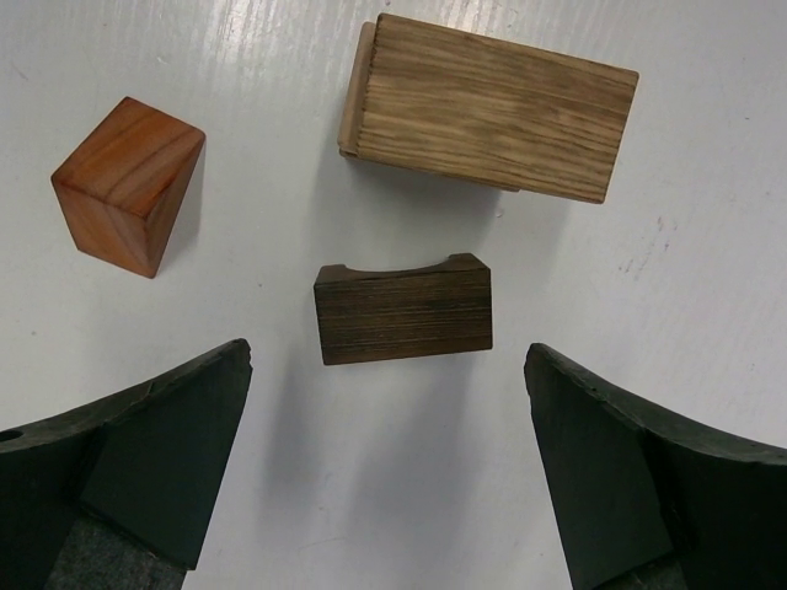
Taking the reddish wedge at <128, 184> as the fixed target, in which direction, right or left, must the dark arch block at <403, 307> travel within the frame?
left

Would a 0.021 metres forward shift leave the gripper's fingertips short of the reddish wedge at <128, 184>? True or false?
true

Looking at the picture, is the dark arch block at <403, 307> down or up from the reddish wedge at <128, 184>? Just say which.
down

